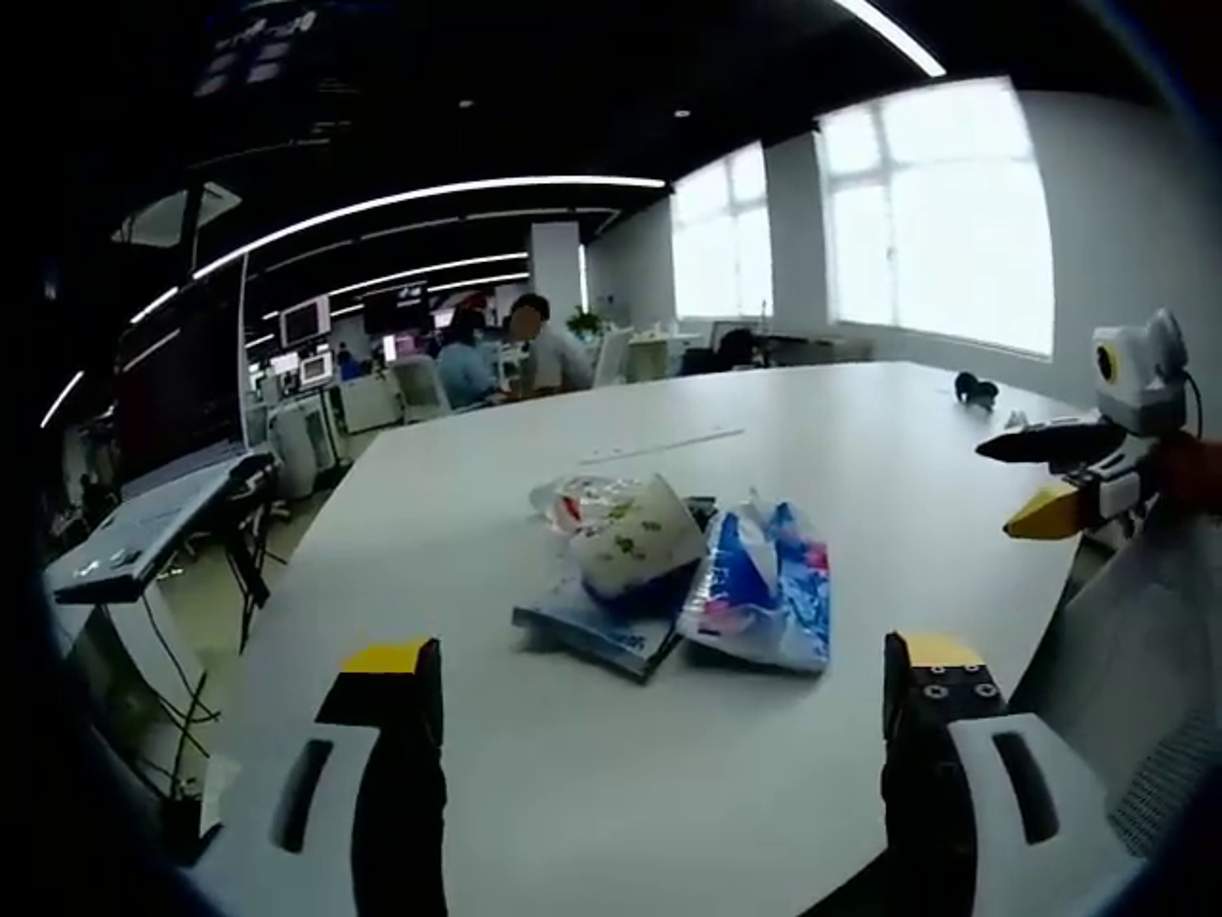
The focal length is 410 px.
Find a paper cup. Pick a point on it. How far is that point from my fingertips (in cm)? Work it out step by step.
Where the fingertips would meet: at (643, 627), depth ≈ 12.4 cm
Paper cup: at (646, 535), depth ≈ 26.1 cm
Ahead = object depth − fingertip depth = 26.1 − 12.4 = 13.7 cm
Right of the fingertips ≈ -0.1 cm
Down from the fingertips ≈ -0.9 cm
Distance = √(ahead² + right² + down²) = √(13.7² + (-0.1)² + (-0.9)²) = 13.7 cm
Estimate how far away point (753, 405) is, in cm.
89.1
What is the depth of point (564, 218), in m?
5.10
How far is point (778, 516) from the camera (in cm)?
31.5
